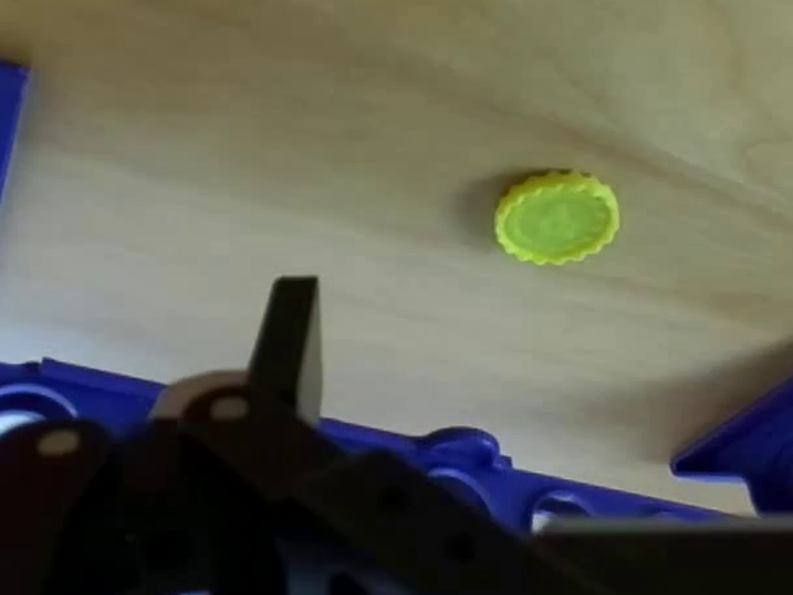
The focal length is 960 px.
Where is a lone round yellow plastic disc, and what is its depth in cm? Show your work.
Pixel: (556, 218)
Edges: (493, 217), (618, 217)
Apparent size = 618 − 493 = 125 px
Physical size ≈ 3.3 cm
Distance = focal length × physical size ÷ apparent size = 960 × 3.3 ÷ 125 = 25.3 cm
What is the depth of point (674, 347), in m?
0.30
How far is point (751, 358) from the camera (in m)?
0.31
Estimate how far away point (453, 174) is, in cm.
24.1
